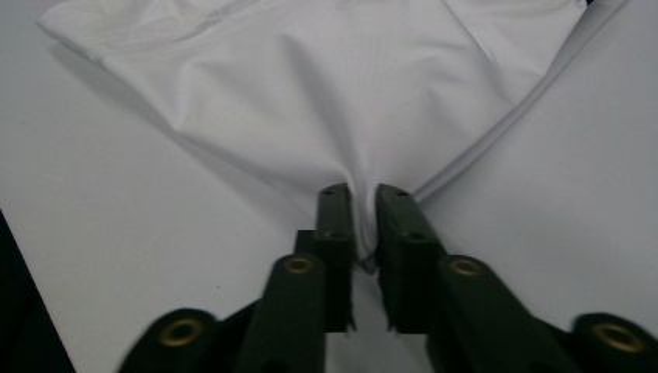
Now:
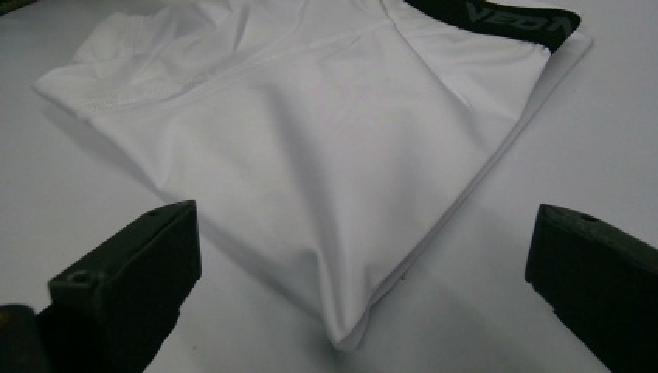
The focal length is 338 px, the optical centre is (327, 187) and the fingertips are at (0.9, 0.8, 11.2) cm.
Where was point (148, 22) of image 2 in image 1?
out of view
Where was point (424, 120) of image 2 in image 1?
[447, 72]
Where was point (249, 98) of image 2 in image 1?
[267, 41]
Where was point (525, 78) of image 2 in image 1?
[556, 32]
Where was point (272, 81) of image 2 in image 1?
[290, 24]
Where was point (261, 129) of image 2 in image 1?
[281, 74]
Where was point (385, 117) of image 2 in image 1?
[407, 67]
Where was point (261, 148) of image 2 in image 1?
[282, 93]
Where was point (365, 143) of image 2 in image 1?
[386, 93]
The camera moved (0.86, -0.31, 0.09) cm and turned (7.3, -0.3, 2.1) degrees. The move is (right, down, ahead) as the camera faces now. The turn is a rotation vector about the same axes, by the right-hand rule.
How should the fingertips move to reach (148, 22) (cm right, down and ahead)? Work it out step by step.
In image 1: out of view, so can't triangulate
Estimated depth ≈ 22.3 cm
Right of the camera ≈ -12.0 cm
Down from the camera ≈ -11.0 cm
From the fingertips = (right, down, depth) - fingertips = (-12.0, -11.0, 22.3) - (0.9, 0.8, 11.2) = (-12.9, -11.8, 11.1) cm
Between the fingers? no
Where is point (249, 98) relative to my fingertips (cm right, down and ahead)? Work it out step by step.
In image 1: (267, 41)
Lens distortion: small
Corrected for the turn = (267, 41) rotated by (-7.3, 0.3, -2.1) degrees = (267, 92)
Shift in x = 267 - 249 = 18 px
Pixels from centre = 267 - 327 = -60 px
Depth = (focal length · move right - pixels from centre · move ahead) / shift = (338 · 0.86 - (-60) · 0.09) / 18 = (290.68 - (-5.4)) / 18 = 296.08 / 18 = 16.4 cm
Right of the camera = (x - centre x) · depth / focal length = (249 - 327) · 16.4 / 338 = -3.8 cm
Down from the camera = (y - centre y) · depth / focal length = (98 - 187) · 16.4 / 338 = -4.3 cm
From the fingertips = (right, down, depth) - fingertips = (-3.8, -4.3, 16.4) - (0.9, 0.8, 11.2) = (-4.7, -5.1, 5.2) cm
Between the fingers? no
